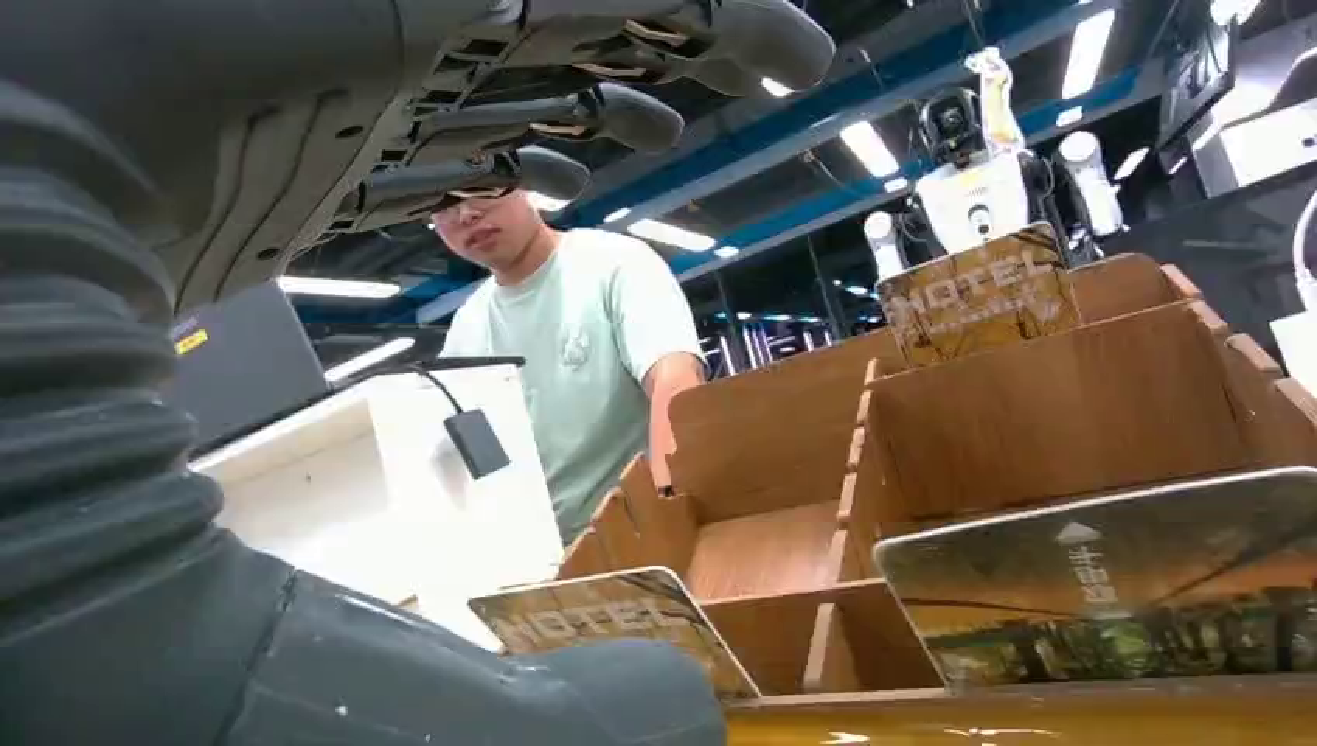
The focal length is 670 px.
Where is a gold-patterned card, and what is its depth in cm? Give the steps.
Pixel: (985, 299)
Edges: (962, 254), (994, 347)
Apparent size = √((994 - 962)² + (347 - 254)²) = 98 px
Actual size ≈ 3.3 cm
Distance from the camera = focal length × actual size / apparent size = 670 × 3.3 / 98 = 22.6 cm
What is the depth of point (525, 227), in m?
1.065
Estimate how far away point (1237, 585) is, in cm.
9.1
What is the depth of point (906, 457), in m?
0.243
